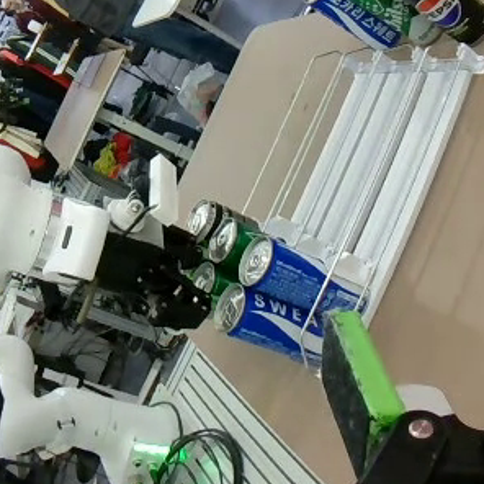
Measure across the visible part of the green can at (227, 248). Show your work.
Actual span ≈ 5.3 cm
Edges: (217, 265), (244, 224)
Apparent span = √((244 − 217)² + (265 − 224)²) = 49 px
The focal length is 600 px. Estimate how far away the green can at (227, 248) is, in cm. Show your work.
Depth = focal length × actual span ÷ apparent span = 600 × 5.3 ÷ 49 = 64.9 cm
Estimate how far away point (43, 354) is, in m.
3.408
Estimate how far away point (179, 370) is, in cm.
118.9
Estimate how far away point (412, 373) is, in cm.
51.1
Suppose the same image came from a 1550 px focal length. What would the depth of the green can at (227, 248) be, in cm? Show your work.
Depth = focal length × actual span ÷ apparent span = 1550 × 5.3 ÷ 49 = 167.7 cm
